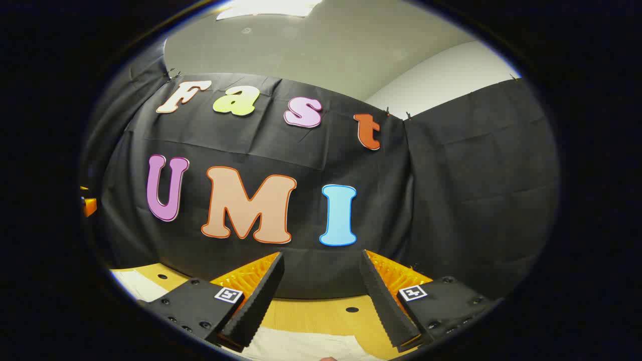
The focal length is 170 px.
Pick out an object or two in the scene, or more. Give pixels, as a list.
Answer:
- pale ceiling (321, 45)
- wall (476, 165)
- trousers (306, 347)

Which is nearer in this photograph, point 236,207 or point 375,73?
point 236,207

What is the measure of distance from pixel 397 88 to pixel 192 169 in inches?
85.73

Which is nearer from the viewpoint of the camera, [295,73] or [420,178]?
[420,178]

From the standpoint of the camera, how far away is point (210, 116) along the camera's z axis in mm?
556

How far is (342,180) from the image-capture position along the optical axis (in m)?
0.720

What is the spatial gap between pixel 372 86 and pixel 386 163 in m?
1.786

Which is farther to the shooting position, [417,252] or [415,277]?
[417,252]

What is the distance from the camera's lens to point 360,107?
3.009 feet

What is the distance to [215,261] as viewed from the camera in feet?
1.533

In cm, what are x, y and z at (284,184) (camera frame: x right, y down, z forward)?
(-14.2, -0.1, 60.8)

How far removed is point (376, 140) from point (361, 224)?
22.02 inches

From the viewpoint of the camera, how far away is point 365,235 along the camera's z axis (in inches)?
26.67

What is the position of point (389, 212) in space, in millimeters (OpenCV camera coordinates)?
(351, 165, 766)

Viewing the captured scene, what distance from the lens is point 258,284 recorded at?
0.299 ft

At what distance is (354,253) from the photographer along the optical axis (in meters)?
0.620

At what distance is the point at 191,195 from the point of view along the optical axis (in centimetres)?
46.9

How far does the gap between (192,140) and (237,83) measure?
1.506 feet
